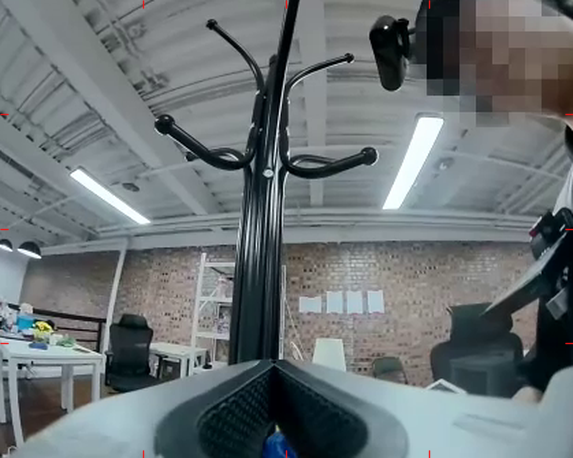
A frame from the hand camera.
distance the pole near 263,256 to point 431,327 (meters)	3.1
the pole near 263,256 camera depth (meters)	0.2
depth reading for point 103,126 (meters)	1.7
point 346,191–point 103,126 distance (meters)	3.1
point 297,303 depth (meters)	2.6
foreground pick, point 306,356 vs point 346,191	point 306,356
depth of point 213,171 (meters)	2.5
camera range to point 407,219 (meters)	2.6
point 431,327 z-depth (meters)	2.3
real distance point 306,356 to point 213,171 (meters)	2.6
